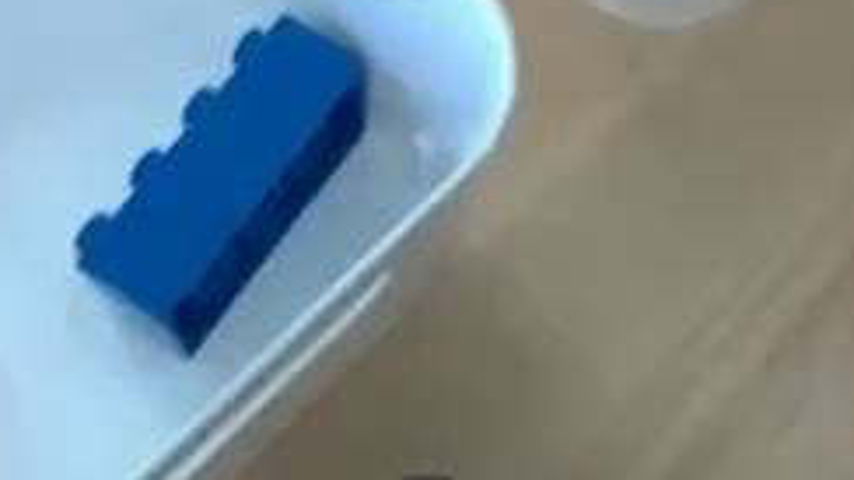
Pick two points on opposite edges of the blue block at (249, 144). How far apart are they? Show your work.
Real size ≈ 6.4 cm
Endpoints: (130, 300), (331, 39)
Apparent size = √((331 - 130)² + (300 - 39)²) = 329 px
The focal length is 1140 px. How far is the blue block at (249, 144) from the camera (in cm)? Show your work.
Distance = focal length · real size / apparent size = 1140 · 6.4 / 329 = 22.2 cm
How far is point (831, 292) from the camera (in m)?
0.260
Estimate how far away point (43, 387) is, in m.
0.229
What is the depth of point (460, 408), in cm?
24.3
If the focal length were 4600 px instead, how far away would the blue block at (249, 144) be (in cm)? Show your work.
Distance = focal length · real size / apparent size = 4600 · 6.4 / 329 = 89.5 cm
